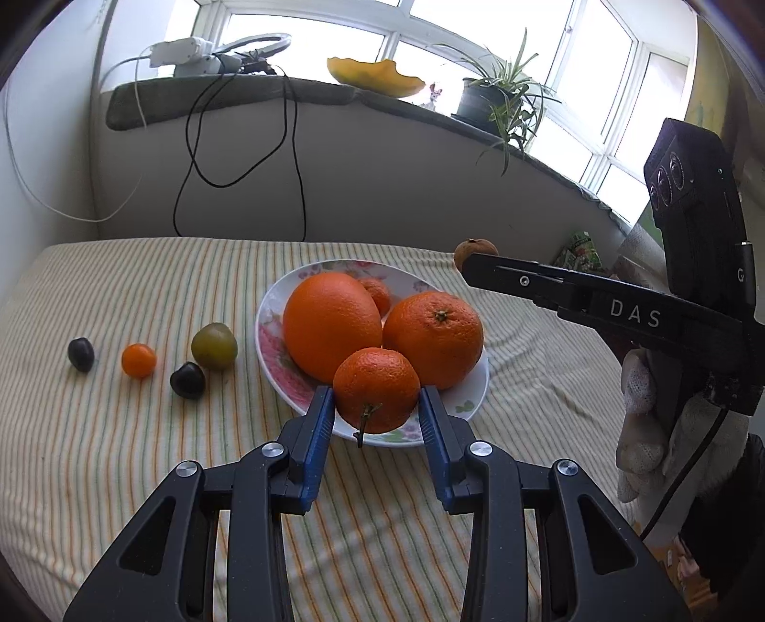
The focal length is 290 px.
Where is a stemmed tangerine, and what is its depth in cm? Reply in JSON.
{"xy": [377, 390], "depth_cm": 10.9}
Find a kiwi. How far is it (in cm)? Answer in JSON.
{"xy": [476, 250], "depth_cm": 15.8}
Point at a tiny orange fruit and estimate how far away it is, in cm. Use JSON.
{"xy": [139, 360], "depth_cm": 15.0}
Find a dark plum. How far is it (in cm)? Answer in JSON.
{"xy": [188, 381], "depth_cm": 15.5}
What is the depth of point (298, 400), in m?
0.156
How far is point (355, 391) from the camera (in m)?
0.110
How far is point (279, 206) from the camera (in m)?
0.467
